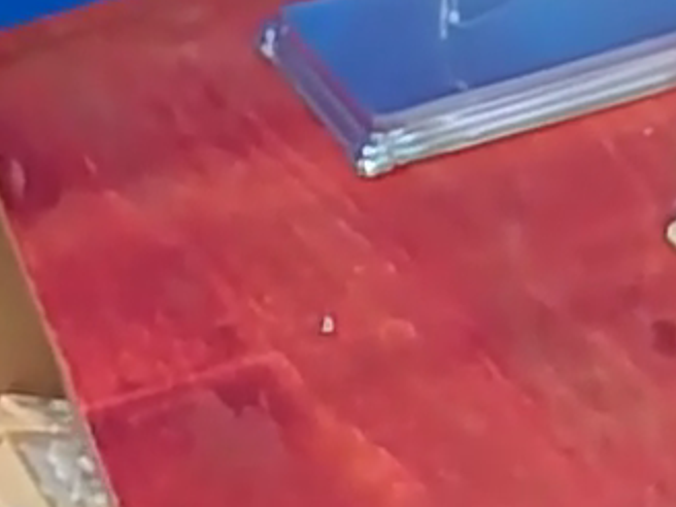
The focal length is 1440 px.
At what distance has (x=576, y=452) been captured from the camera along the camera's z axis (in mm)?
345

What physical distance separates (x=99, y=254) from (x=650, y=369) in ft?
0.50

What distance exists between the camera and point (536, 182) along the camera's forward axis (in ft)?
1.40

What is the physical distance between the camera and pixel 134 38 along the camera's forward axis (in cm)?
48.7

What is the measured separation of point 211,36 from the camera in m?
0.48

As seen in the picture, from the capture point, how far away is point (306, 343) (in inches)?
14.68

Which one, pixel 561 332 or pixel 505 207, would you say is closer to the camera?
pixel 561 332

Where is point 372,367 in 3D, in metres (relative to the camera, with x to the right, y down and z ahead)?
(0.009, 0.029, 0.366)

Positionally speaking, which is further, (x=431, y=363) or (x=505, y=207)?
(x=505, y=207)

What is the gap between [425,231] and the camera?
408 millimetres

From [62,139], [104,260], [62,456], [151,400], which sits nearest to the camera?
[151,400]

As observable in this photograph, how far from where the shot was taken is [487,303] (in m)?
0.38

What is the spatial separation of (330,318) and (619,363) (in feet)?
0.25

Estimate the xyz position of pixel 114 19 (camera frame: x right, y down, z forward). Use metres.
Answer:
(-0.074, -0.077, 0.489)

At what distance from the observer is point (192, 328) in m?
0.38

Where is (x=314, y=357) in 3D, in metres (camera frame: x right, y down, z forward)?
(-0.006, 0.027, 0.370)

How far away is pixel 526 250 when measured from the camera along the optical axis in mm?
400

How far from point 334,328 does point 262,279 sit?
0.03 m

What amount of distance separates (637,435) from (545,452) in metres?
0.03

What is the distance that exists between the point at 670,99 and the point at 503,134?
0.06 metres

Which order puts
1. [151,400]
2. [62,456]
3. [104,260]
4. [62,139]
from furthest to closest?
[62,456] → [62,139] → [104,260] → [151,400]

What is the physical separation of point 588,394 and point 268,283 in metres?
0.09

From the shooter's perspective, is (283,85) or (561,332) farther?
(283,85)
